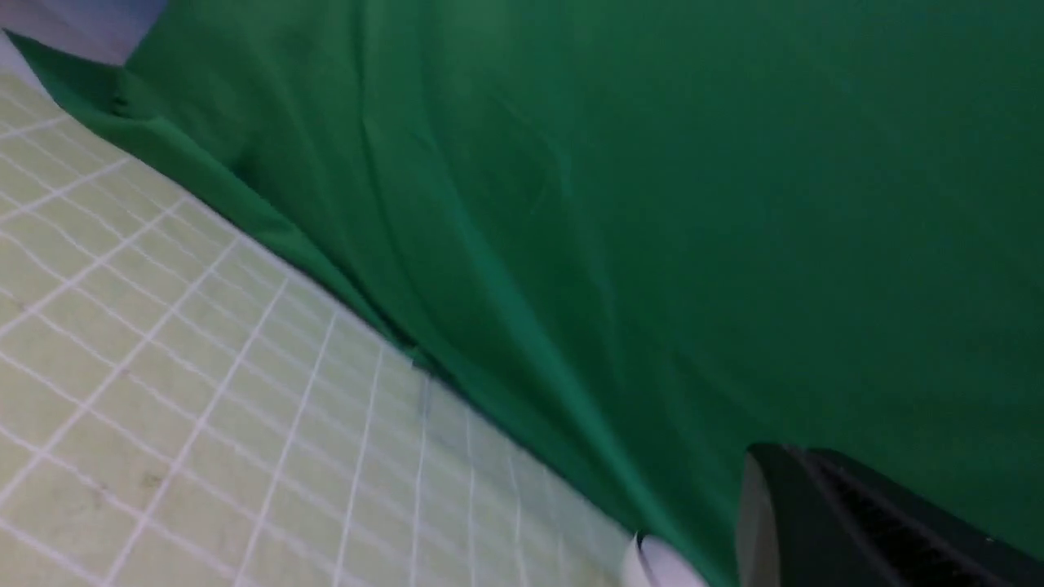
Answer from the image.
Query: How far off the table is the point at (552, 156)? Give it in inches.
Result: 8
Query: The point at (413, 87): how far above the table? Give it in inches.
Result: 7
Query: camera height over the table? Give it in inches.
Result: 9
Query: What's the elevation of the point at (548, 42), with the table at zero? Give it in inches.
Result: 11
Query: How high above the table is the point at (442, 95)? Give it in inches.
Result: 7
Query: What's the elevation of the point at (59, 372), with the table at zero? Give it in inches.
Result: 0
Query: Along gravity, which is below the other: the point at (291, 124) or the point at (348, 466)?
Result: point at (348, 466)
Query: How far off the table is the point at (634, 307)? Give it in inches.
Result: 6
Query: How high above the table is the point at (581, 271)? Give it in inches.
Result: 6
